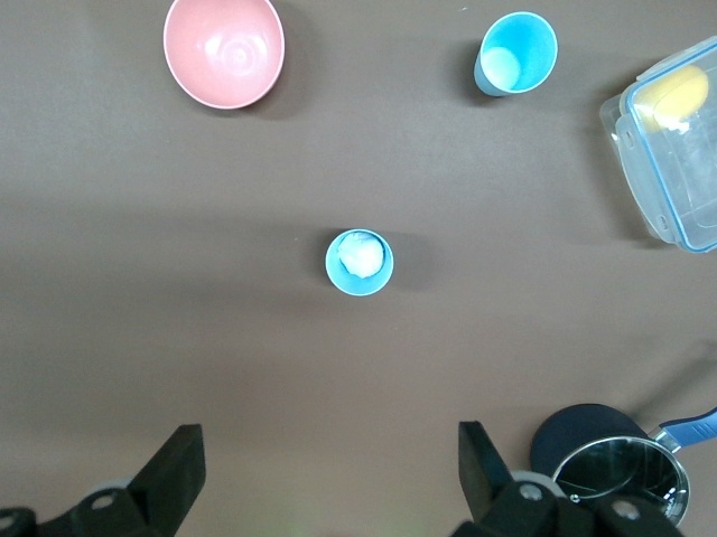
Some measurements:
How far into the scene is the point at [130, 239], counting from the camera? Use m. 0.576 m
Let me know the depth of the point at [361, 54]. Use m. 0.512 m
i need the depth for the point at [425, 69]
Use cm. 51.3 cm
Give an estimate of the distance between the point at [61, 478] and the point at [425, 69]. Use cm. 79.6 cm
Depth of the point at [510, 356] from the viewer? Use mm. 589 mm
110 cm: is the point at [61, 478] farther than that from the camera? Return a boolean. false
